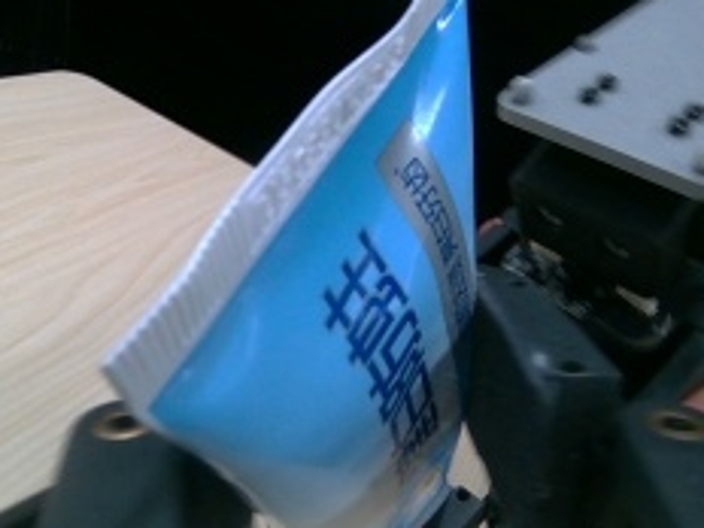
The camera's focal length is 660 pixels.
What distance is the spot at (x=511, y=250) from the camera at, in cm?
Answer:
21.0 centimeters.
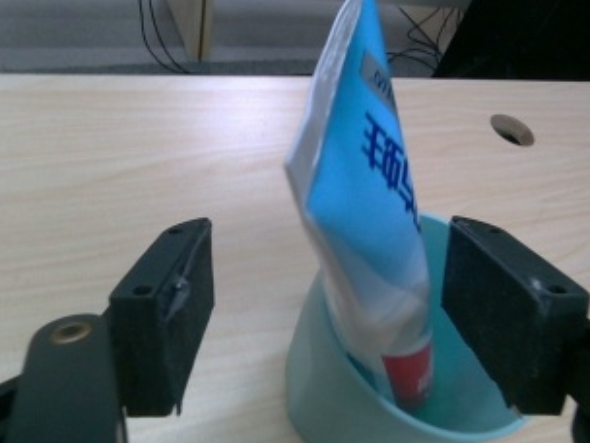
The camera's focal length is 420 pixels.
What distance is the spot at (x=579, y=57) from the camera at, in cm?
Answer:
119.5 centimeters.
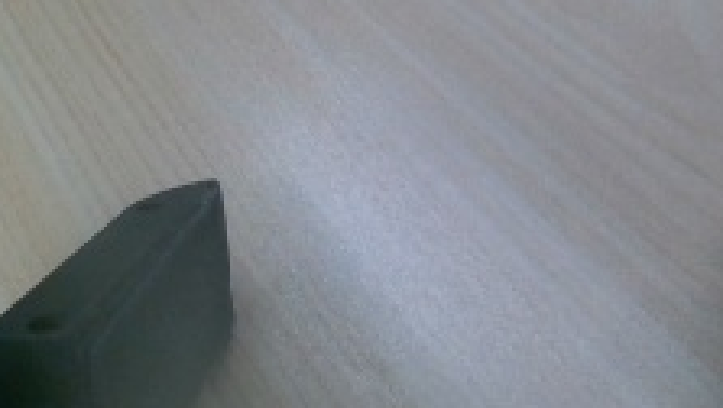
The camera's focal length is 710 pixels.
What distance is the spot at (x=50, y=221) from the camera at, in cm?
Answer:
12.0 centimeters.
